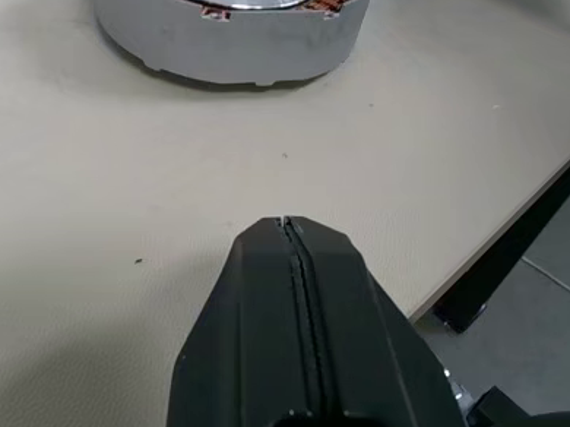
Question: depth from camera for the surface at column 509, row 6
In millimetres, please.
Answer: 255 millimetres.

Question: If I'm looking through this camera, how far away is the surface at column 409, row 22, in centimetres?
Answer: 22.9 centimetres.

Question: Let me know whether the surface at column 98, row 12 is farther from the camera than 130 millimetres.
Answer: Yes.

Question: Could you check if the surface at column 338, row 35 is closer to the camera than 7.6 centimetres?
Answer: No.

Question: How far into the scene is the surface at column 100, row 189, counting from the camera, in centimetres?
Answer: 14.1 centimetres.

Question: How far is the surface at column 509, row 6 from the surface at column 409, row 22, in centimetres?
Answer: 5.7 centimetres.

